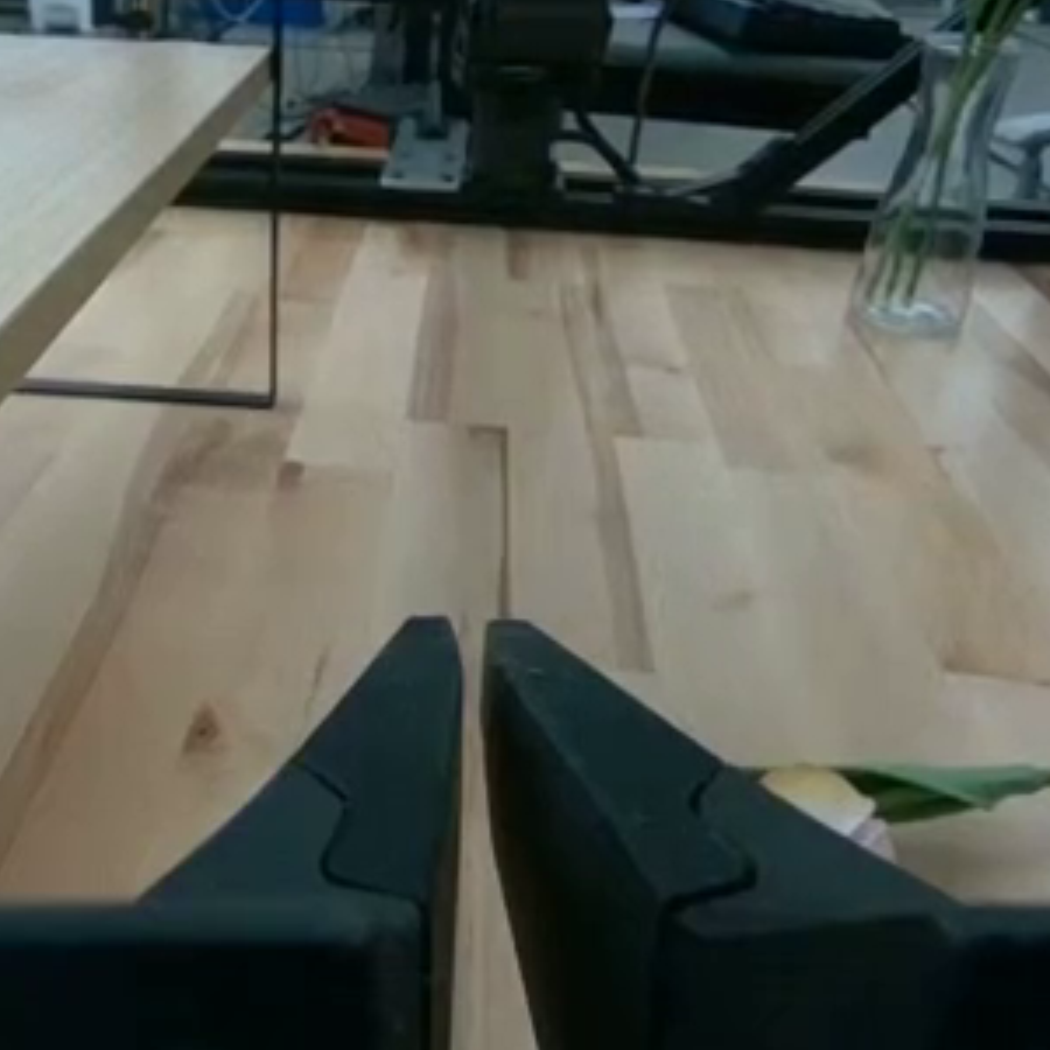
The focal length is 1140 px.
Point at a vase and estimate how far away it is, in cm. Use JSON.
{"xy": [925, 236], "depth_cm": 56.9}
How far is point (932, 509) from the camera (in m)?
0.424
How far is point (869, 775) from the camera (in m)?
0.283
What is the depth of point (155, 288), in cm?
58.3
